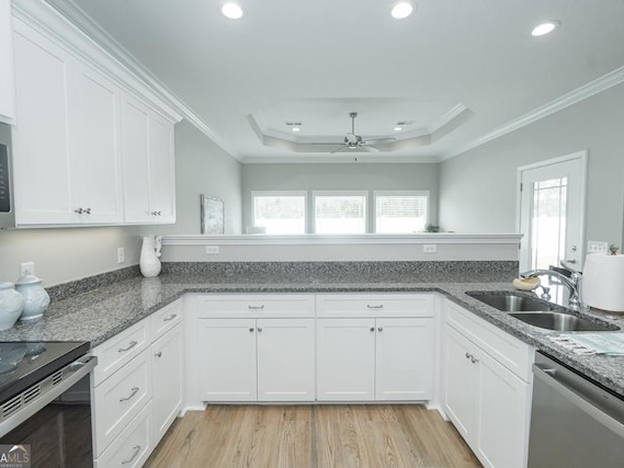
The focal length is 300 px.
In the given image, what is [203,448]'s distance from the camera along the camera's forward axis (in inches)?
71.7

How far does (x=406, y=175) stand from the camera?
639cm

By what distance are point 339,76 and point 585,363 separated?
2.52 metres

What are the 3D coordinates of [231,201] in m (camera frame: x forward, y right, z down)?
(5.57, -1.50, -0.62)

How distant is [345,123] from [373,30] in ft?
8.87

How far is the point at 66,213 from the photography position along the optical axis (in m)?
1.40

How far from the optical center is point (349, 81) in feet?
8.89

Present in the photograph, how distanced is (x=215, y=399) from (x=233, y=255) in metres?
1.10

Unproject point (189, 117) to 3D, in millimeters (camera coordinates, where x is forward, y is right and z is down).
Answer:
(3471, -1435, -1359)

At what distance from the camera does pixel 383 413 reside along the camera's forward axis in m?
2.13

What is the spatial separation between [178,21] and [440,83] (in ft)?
7.40

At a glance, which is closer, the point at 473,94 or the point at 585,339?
the point at 585,339

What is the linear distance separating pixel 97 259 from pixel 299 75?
7.07ft

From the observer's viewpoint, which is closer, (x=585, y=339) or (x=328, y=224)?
(x=585, y=339)

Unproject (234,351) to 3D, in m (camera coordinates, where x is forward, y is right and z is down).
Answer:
(2.11, -0.55, 0.83)

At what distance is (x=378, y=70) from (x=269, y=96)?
1.14 meters

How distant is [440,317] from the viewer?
6.86 feet

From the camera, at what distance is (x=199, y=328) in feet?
6.89

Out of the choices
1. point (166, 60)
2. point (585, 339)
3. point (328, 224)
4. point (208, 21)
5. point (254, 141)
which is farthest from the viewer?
point (328, 224)

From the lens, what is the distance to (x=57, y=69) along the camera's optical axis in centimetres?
136

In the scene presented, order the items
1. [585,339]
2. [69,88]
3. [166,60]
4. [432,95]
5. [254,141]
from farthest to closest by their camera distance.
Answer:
[254,141]
[432,95]
[166,60]
[69,88]
[585,339]

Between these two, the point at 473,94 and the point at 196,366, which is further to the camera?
the point at 473,94

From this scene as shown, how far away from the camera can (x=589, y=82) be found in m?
2.79
